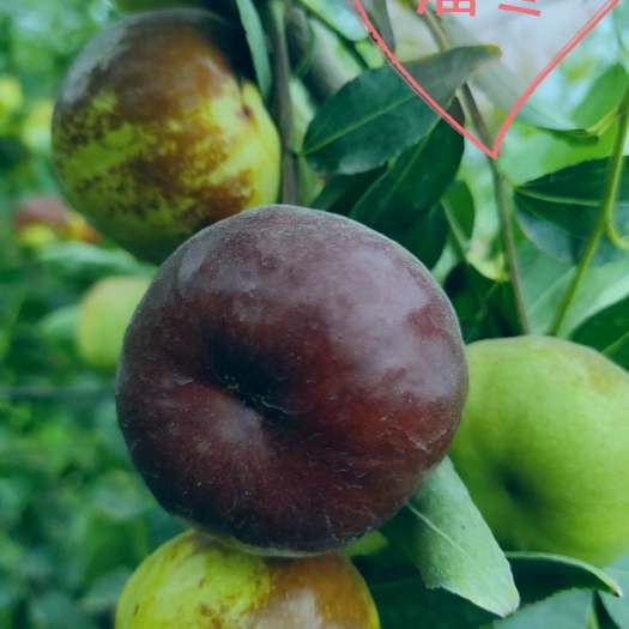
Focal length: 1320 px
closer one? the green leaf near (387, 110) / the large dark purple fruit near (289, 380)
The large dark purple fruit is in front.

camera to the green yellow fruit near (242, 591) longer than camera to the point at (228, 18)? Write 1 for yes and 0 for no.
0

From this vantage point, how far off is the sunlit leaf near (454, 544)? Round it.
Estimated at 6 inches.

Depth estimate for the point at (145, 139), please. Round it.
Approximately 7 inches.

